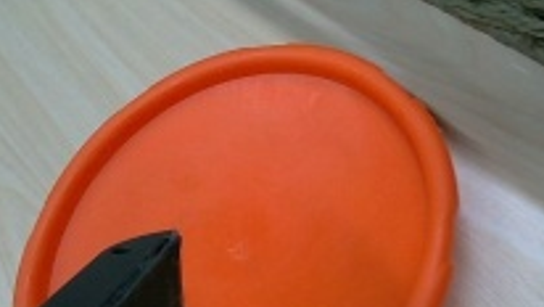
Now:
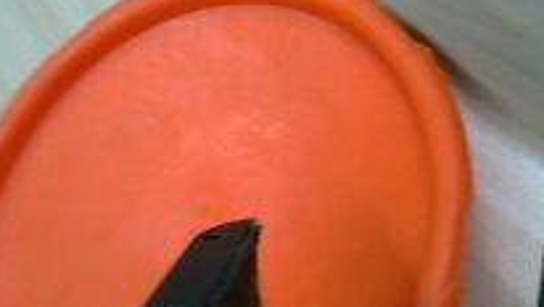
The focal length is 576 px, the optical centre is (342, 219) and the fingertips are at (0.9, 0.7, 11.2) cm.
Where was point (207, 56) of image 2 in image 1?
[245, 113]
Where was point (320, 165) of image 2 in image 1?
[337, 194]
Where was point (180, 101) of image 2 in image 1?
[222, 149]
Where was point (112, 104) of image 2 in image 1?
[165, 150]
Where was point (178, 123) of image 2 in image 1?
[219, 166]
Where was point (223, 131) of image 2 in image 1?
[256, 172]
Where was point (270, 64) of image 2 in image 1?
[297, 119]
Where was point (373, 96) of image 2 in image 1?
[381, 139]
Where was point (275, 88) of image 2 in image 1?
[301, 137]
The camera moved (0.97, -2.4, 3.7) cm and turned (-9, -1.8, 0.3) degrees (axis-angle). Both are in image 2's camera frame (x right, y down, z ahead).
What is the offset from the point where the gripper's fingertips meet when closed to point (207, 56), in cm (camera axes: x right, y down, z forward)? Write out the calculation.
Same point in image 1: (245, 113)
Lens distortion: small
With the camera's turn undone = (245, 113) rotated by (9, 1.8, -0.3) degrees = (259, 17)
Shift in x = 259 − 207 = 52 px
Pixels from centre = 259 − 342 = -83 px
Depth = (focal length × move right − pixels from centre × move ahead) ÷ shift = (576 × 0.97 − (-83) × 3.7) ÷ 52 = (558.72 − (-307.1)) ÷ 52 = 865.82 ÷ 52 = 16.7 cm
Right of the camera = (x − centre x) × depth ÷ focal length = (207 − 342) × 16.7 ÷ 576 = -3.9 cm
Down from the camera = (y − centre y) × depth ÷ focal length = (56 − 219) × 16.7 ÷ 576 = -4.7 cm
From the fingertips = (right, down, depth) − fingertips = (-3.9, -4.7, 16.7) − (0.9, 0.7, 11.2) = (-4.8, -5.4, 5.5) cm
Is that point where the fingertips would close? no
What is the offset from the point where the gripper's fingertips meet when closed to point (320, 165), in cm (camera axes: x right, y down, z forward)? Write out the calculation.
Same point in image 1: (337, 194)
Lens distortion: small
With the camera's turn undone = (337, 194) rotated by (9, 1.8, -0.3) degrees = (355, 102)
Shift in y = 102 − 165 = -63 px
Pixels from centre = 102 − 219 = -117 px
Depth = (focal length × move down − pixels from centre × move ahead) ÷ shift = (576 × (-2.4) − (-117) × 3.7) ÷ (-63) = (-1382.4 − (-432.9)) ÷ (-63) = -949.5 ÷ (-63) = 15.1 cm
Right of the camera = (x − centre x) × depth ÷ focal length = (320 − 342) × 15.1 ÷ 576 = -0.6 cm
Down from the camera = (y − centre y) × depth ÷ focal length = (165 − 219) × 15.1 ÷ 576 = -1.4 cm
From the fingertips = (right, down, depth) − fingertips = (-0.6, -1.4, 15.1) − (0.9, 0.7, 11.2) = (-1.5, -2.1, 3.9) cm
Is that point where the fingertips would close? no
